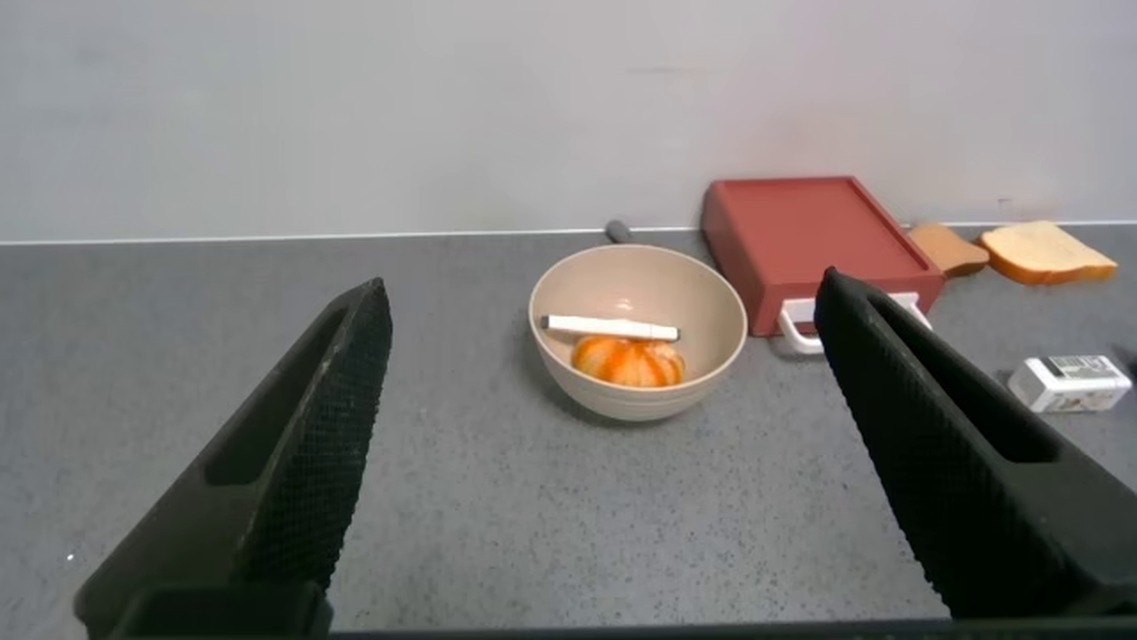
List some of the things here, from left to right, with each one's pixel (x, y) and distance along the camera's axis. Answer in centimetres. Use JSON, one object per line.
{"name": "white marker", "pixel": [556, 322], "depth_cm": 55.3}
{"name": "orange striped pumpkin", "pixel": [613, 360], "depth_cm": 54.2}
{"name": "beige bowl", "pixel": [659, 285], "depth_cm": 60.9}
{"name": "red box", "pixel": [773, 240], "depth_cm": 65.1}
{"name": "bread slice", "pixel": [953, 255], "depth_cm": 71.0}
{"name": "bread slice", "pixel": [1033, 253], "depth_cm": 72.3}
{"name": "small white box", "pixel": [1072, 383], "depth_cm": 53.9}

